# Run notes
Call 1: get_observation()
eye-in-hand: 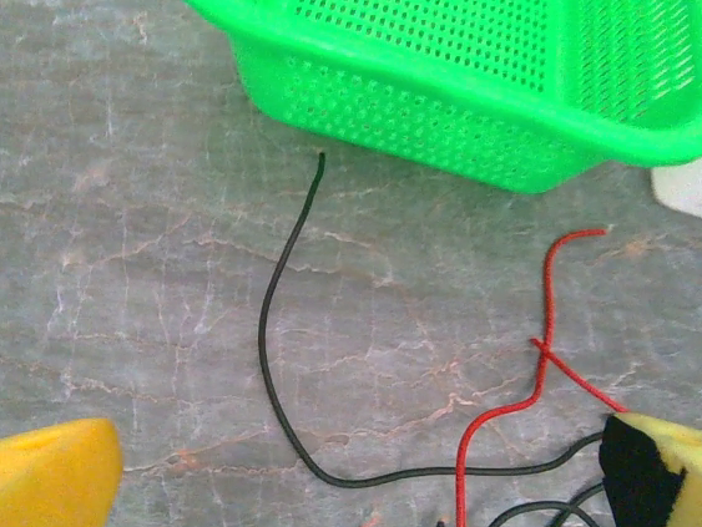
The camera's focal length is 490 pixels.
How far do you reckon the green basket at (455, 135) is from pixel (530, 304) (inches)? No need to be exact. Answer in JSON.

{"result_in": 4}

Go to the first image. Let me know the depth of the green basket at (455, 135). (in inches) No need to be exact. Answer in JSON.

{"result_in": 9}

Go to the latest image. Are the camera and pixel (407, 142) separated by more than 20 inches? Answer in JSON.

{"result": false}

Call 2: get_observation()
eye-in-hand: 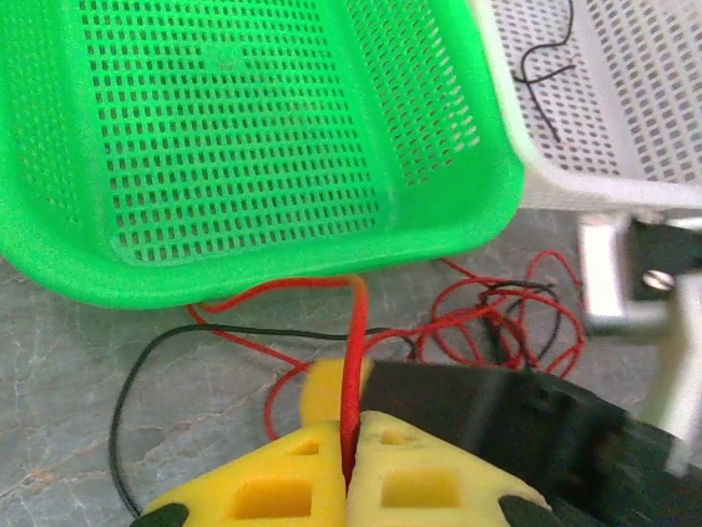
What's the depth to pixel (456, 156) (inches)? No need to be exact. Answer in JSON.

{"result_in": 12}

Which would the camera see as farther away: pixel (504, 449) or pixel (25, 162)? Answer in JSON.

{"result": "pixel (25, 162)"}

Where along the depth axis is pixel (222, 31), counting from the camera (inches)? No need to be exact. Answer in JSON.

{"result_in": 13}

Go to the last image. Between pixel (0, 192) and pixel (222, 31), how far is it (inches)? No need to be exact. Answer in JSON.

{"result_in": 9}

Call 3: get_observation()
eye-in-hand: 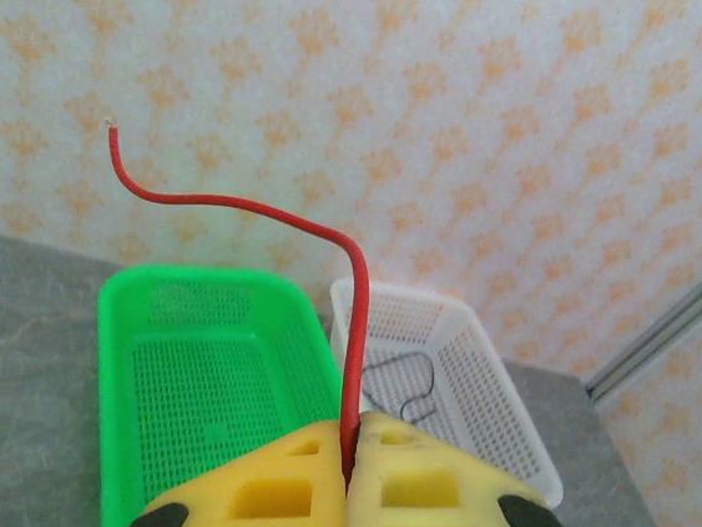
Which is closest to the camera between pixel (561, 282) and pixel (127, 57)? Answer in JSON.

{"result": "pixel (127, 57)"}

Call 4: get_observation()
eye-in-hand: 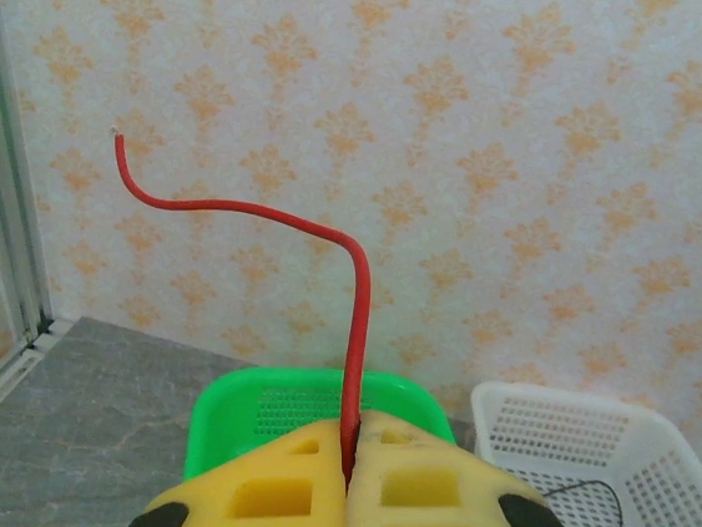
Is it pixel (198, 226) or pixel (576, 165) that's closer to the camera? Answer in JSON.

{"result": "pixel (576, 165)"}

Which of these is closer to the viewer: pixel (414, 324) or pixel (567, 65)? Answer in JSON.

{"result": "pixel (567, 65)"}

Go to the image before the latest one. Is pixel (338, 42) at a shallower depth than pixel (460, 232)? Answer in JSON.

{"result": true}

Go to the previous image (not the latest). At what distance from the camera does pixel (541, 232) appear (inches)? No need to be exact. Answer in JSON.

{"result_in": 30}

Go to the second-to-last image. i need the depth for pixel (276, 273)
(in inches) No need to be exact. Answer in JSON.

{"result_in": 30}

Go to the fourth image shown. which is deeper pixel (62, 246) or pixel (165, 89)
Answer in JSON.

{"result": "pixel (62, 246)"}

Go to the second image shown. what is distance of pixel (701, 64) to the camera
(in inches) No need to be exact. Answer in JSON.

{"result_in": 16}

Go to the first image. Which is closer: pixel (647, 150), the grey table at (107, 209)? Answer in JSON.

{"result": "pixel (647, 150)"}

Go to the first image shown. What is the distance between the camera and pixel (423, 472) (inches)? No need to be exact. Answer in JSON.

{"result_in": 9}

